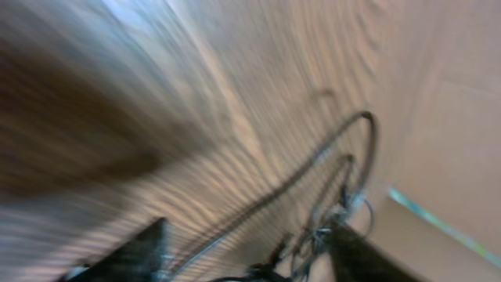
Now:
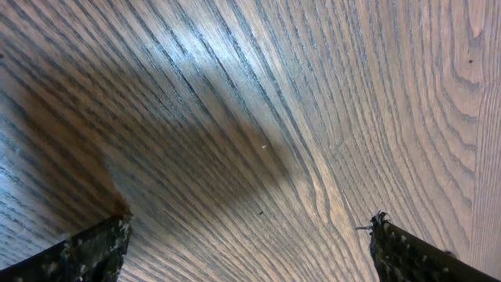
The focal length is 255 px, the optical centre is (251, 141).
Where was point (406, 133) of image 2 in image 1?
[313, 17]
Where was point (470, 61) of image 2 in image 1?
out of view
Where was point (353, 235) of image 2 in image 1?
[261, 148]
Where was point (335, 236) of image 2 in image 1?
[239, 151]
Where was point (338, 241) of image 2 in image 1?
[244, 157]
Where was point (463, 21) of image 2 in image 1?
out of view
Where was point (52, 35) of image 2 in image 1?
out of view
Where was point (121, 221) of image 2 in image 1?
on the gripper
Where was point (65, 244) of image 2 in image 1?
on the gripper
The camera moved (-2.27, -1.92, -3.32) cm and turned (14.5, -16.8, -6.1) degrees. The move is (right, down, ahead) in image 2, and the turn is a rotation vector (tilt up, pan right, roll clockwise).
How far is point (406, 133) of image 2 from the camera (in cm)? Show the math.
In image 1: (313, 17)
Lens distortion: small
Without the rotation = (313, 17) rotated by (-14.5, 16.8, 6.1) degrees = (402, 91)
Disparity in y = 91 - 133 = -42 px
Pixels from centre = 91 - 141 = -50 px
Depth = (focal length * move down - pixels from centre * move ahead) / disparity = (255 * (-1.92) - (-50) * (-3.32)) / (-42) = (-489.6 - 166) / (-42) = -655.6 / (-42) = 15.6 cm
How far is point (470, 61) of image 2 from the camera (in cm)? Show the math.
In image 1: out of view, so can't triangulate
Depth by eye: about 15.2 cm
